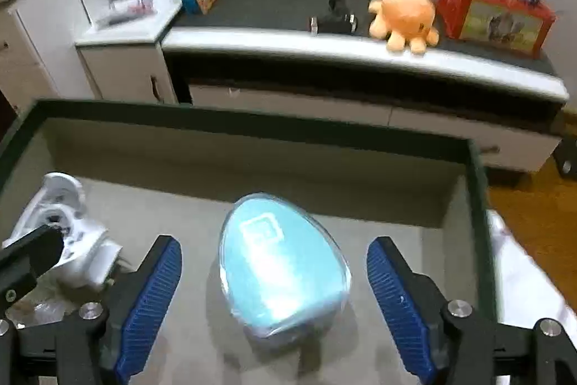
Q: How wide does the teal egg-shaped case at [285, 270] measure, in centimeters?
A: 6 centimeters
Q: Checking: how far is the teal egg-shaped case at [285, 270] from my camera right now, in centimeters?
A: 15 centimeters
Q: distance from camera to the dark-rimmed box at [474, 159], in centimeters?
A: 15 centimeters
